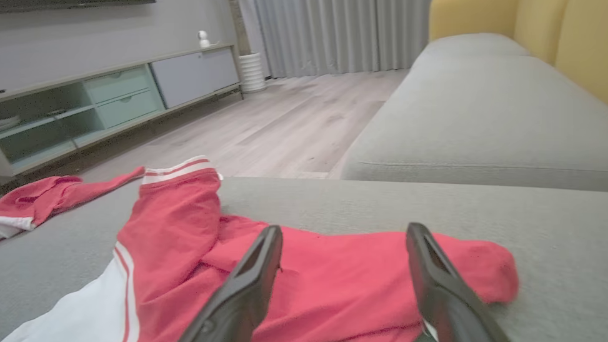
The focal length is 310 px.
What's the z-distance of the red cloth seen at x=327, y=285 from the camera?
0.22 m
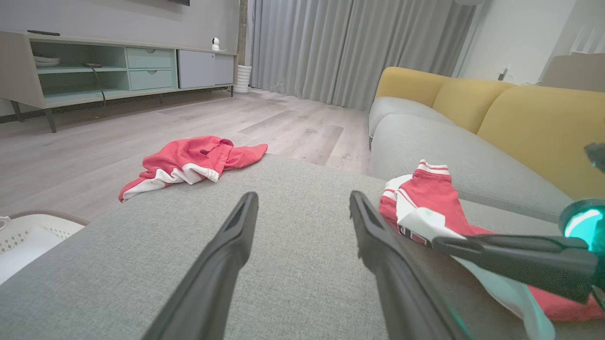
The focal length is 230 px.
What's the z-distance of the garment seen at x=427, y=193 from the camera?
0.29 m
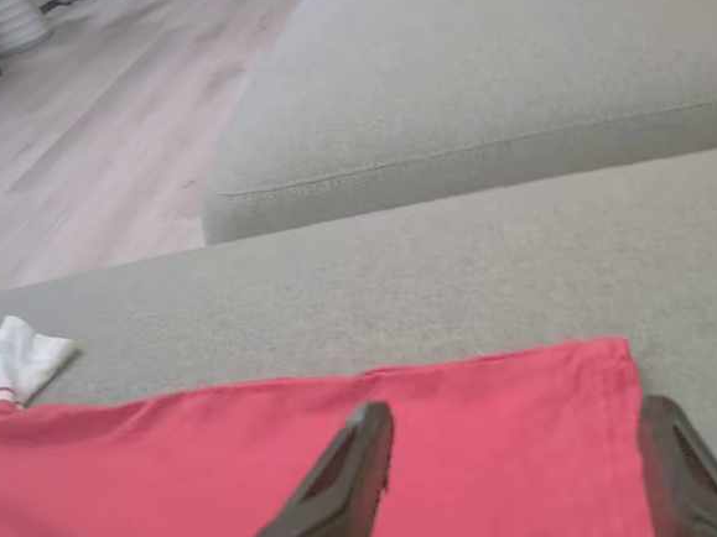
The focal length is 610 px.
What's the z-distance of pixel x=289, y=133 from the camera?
0.59 m
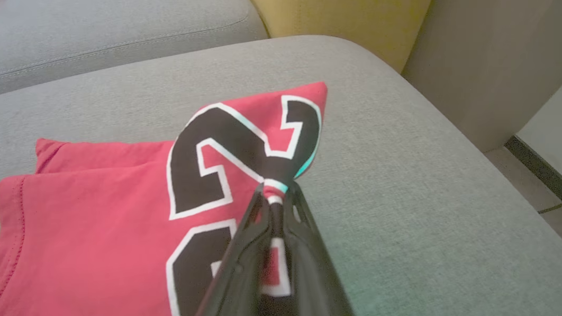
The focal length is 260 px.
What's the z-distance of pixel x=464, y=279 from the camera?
0.17 m
